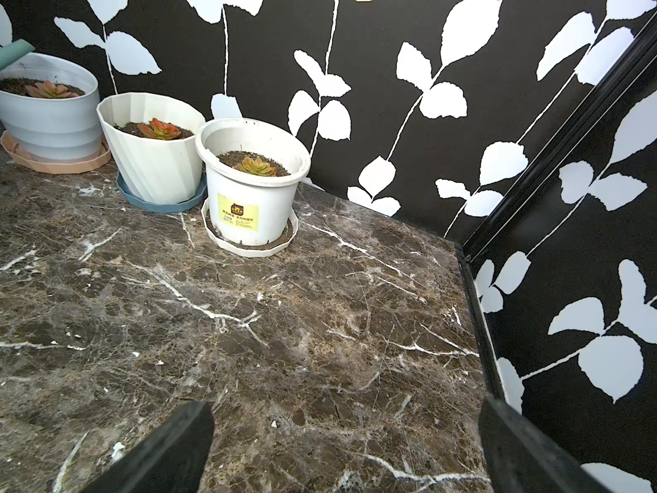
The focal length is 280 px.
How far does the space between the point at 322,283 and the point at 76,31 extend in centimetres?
68.7

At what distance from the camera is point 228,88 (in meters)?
0.604

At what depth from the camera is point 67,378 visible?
296 millimetres

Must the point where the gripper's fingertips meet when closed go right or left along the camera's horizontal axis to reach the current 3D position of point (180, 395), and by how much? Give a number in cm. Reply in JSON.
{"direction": "left", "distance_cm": 17.0}

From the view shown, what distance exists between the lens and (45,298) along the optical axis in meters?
0.342

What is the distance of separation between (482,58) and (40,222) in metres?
0.739

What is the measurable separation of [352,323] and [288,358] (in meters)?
0.116

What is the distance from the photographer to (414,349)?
444 mm

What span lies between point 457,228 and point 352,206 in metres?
0.287

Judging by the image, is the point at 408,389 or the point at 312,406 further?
the point at 408,389

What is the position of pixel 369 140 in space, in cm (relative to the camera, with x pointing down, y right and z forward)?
(-21.8, 9.3, 61.5)

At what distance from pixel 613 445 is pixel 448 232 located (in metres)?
0.482

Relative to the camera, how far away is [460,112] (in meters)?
0.547

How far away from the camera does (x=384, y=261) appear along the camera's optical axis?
56.4cm

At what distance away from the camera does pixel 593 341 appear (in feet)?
1.252

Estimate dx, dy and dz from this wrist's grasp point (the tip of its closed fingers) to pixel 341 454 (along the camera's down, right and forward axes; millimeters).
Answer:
(174, 11, 223)

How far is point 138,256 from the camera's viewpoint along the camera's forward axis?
41.3cm

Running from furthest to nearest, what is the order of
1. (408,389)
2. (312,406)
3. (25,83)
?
(25,83) > (408,389) > (312,406)

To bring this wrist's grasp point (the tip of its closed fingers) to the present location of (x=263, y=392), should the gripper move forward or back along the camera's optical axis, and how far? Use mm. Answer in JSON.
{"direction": "forward", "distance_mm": 244}

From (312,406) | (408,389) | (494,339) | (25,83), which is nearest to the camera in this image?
(312,406)

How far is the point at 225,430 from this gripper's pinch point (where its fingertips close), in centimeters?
27.4

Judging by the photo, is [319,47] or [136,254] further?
[319,47]

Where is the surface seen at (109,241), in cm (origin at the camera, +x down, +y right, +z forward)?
(-0.6, -31.6, 41.6)

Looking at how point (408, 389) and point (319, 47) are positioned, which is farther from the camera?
point (319, 47)

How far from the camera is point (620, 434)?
319 mm

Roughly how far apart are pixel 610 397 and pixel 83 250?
28.86 inches

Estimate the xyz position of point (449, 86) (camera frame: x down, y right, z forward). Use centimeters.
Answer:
(-28.4, 23.2, 52.5)
